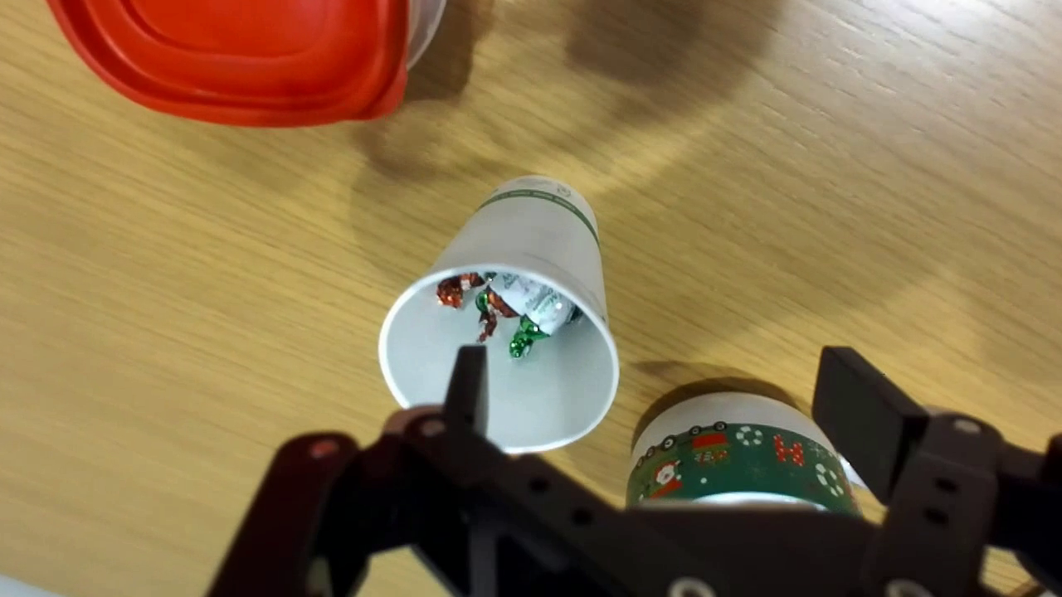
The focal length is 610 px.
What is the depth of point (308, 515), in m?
0.09
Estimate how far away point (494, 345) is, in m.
0.28
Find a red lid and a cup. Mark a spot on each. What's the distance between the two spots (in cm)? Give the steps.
Red lid: at (252, 63), depth ≈ 19.1 cm
Cup: at (525, 237), depth ≈ 22.5 cm
Offset across the image ≈ 9.9 cm
Depth offset = 22.5 - 19.1 = 3.4 cm
Straight-line distance = √(offset across the image² + depth offset²) = √(9.9² + 3.4²) = 10.5 cm
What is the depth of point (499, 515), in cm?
8.9
